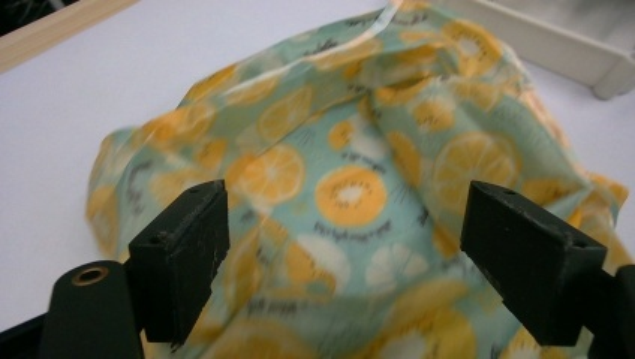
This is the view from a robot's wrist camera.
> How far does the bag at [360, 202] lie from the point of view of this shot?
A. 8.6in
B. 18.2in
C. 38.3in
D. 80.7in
A.
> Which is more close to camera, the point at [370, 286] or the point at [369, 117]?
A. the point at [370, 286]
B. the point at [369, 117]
A.
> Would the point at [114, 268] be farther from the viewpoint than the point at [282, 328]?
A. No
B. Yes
A.
